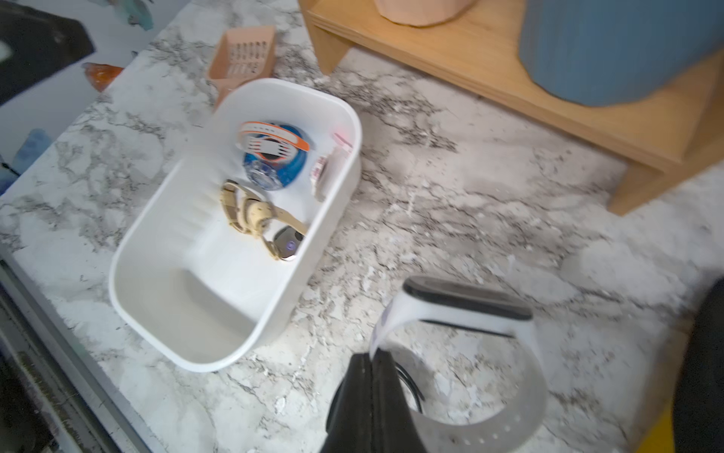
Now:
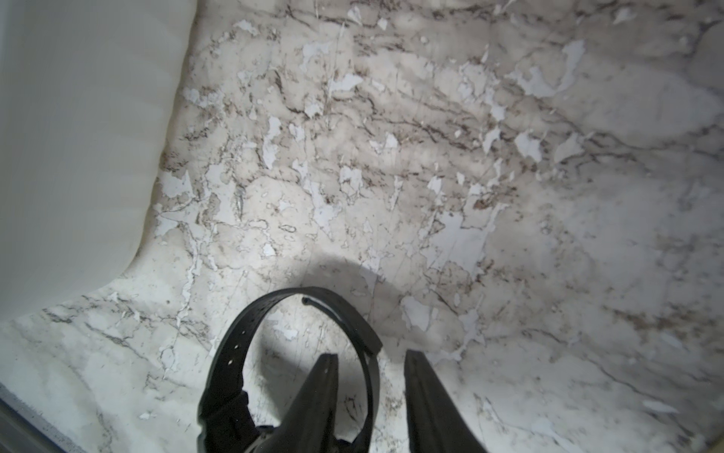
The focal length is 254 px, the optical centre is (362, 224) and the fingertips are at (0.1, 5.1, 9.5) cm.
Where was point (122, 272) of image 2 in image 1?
[271, 341]
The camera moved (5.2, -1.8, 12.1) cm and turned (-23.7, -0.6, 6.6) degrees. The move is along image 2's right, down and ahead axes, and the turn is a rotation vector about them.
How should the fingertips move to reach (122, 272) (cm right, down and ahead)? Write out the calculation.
Same point in image 1: (271, 341)
Lens distortion: small
Without the rotation = (271, 341) rotated by (23.7, 0.6, -6.6) degrees = (290, 237)
Shift in x = 290 - 122 = 168 px
Pixels from centre = 290 - 362 = -72 px
Depth = (focal length × move right - pixels from centre × move ahead) / shift = (254 × 5.2 - (-72) × 12.1) / 168 = (1320.8 - (-871.2)) / 168 = 2192 / 168 = 13.0 cm
Right of the camera ≈ -12.4 cm
Down from the camera ≈ 2.3 cm
From the fingertips = (right, down, depth) - fingertips = (-12.4, 2.3, 13.0) - (0.1, 5.1, 9.5) = (-12.5, -2.8, 3.5) cm
Between the fingers? no
